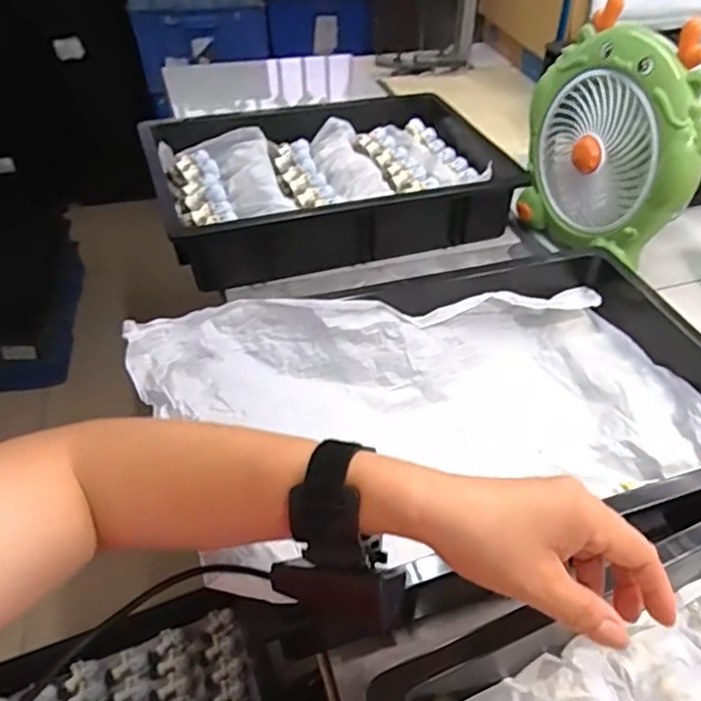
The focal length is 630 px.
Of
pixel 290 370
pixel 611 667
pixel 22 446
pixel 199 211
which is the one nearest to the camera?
pixel 22 446

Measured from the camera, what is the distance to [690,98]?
0.59m

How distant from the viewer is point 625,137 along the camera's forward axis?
0.67m

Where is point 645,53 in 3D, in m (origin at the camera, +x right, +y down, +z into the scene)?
(0.295, -0.293, 0.614)

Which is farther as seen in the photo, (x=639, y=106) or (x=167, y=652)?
(x=167, y=652)

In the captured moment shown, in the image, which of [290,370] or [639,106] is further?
[639,106]

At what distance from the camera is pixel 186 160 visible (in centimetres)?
91.6

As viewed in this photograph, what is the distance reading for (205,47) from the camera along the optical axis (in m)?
2.66

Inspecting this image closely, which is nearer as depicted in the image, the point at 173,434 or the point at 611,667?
the point at 173,434

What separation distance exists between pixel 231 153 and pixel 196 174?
0.215ft

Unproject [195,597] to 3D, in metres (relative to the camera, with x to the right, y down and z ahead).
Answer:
(-0.239, 0.392, 0.992)

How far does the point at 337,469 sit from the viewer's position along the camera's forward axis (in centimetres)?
29.2

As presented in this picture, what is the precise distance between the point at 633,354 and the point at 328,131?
555 mm

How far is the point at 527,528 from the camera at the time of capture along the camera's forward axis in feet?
0.89

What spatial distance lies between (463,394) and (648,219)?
0.29m

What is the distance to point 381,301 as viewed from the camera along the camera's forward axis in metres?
0.57

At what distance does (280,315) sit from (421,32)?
2.12 metres

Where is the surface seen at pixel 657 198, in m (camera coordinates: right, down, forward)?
(0.317, -0.154, 0.625)

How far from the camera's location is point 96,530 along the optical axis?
12.54 inches

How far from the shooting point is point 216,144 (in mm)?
925

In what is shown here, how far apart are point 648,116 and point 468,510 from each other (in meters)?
0.53

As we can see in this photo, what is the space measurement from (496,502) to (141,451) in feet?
0.58

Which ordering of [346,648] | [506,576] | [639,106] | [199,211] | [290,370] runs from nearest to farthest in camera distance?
[506,576] → [346,648] → [290,370] → [639,106] → [199,211]
